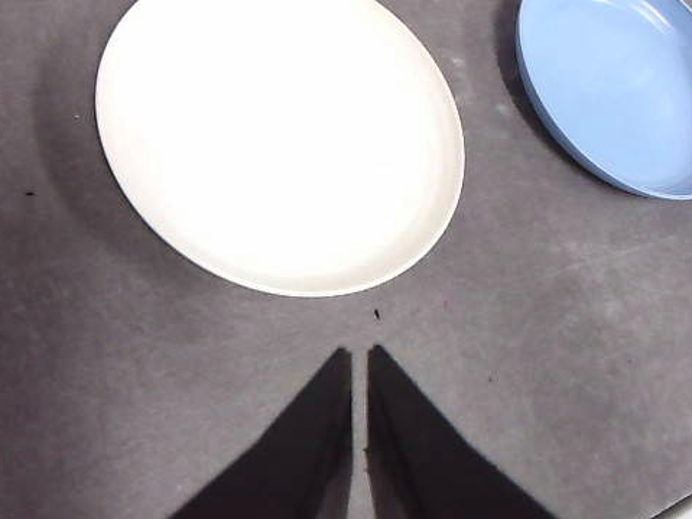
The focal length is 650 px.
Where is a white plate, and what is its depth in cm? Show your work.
Location: (279, 125)
Edge pixels: (103, 53), (457, 205)
Apparent size = sqrt((457 - 103)^2 + (205 - 53)^2) = 385 px
Actual size: about 20.2 cm
Depth = focal length * actual size / apparent size = 650 * 20.2 / 385 = 34.1 cm
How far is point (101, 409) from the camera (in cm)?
28.9
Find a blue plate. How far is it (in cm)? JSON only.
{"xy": [633, 77], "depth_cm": 49.9}
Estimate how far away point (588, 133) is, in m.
0.457
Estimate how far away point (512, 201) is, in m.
0.419
